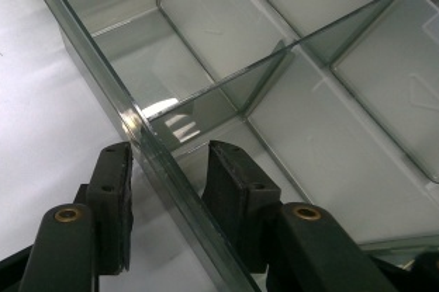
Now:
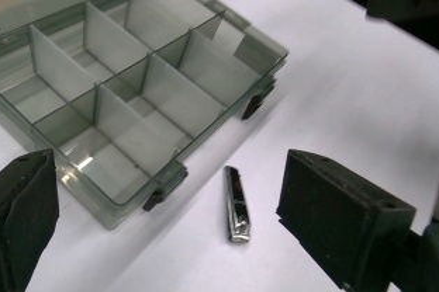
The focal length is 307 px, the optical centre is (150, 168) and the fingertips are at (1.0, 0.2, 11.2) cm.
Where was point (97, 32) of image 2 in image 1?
out of view
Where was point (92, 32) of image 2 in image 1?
out of view
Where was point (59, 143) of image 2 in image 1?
[178, 143]
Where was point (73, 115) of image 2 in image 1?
[219, 101]
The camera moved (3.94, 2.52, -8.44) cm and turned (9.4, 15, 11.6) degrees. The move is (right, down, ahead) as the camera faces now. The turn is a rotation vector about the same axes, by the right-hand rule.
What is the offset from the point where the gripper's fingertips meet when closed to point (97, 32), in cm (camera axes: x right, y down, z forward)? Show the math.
In image 1: out of view, so can't triangulate
Depth ~ 22.7 cm
Right of the camera = (x - centre x) * depth / focal length = (97 - 150) * 22.7 / 307 = -3.9 cm
Down from the camera = (y - centre y) * depth / focal length = (32 - 168) * 22.7 / 307 = -10.1 cm
Offset = (right, down, depth) - fingertips = (-3.9, -10.1, 22.7) - (1.0, 0.2, 11.2) = (-4.9, -10.3, 11.5) cm
Between the fingers? no
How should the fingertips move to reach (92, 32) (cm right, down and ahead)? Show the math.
In image 1: out of view, so can't triangulate
Depth ~ 23.1 cm
Right of the camera = (x - centre x) * depth / focal length = (92 - 150) * 23.1 / 307 = -4.4 cm
Down from the camera = (y - centre y) * depth / focal length = (32 - 168) * 23.1 / 307 = -10.2 cm
Offset = (right, down, depth) - fingertips = (-4.4, -10.2, 23.1) - (1.0, 0.2, 11.2) = (-5.4, -10.4, 11.9) cm
Between the fingers? no
